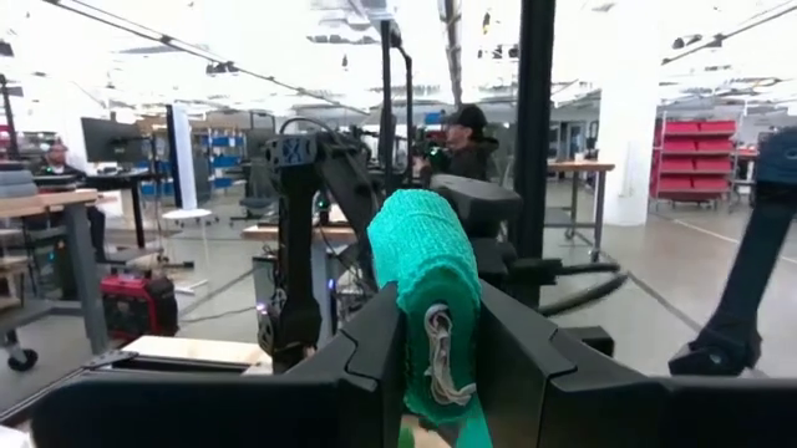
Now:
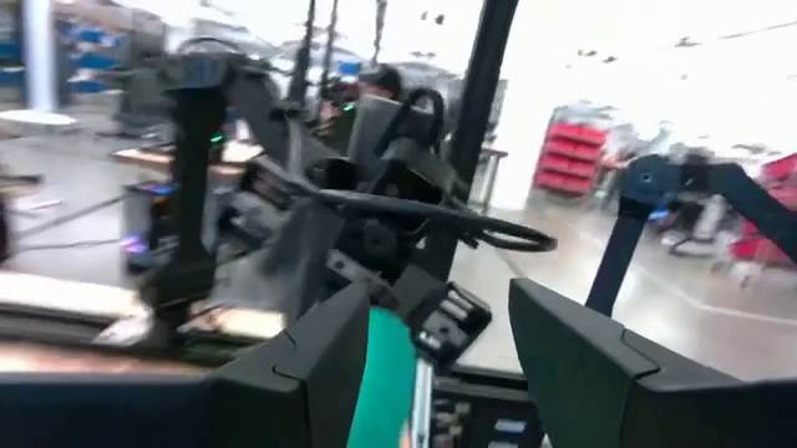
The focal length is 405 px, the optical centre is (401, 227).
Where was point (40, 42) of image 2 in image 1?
[186, 155]
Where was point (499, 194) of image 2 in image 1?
[611, 212]
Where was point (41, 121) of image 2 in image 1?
[191, 215]
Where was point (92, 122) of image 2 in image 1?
[227, 210]
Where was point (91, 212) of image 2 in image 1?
[232, 285]
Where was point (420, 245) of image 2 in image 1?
moved
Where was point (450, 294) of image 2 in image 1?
moved
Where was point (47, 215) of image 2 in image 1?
[201, 293]
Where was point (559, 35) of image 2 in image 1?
[648, 31]
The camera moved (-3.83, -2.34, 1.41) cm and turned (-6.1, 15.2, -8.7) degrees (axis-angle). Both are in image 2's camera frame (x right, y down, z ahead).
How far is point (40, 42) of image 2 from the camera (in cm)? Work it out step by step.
In image 1: (186, 155)
Lens distortion: small
With the camera's turn undone = (186, 155) rotated by (6.1, -15.2, 8.7) degrees = (32, 40)
Disparity in x = 32 - 40 = -8 px, too small to triangulate
Depth by eye: about 270.0 cm
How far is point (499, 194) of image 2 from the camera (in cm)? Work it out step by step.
In image 1: (611, 212)
Lens distortion: small
With the camera's turn undone = (611, 212) rotated by (6.1, -15.2, 8.7) degrees = (493, 193)
Disparity in x = 493 - 499 = -6 px, too small to triangulate
Depth by eye: about 511.6 cm
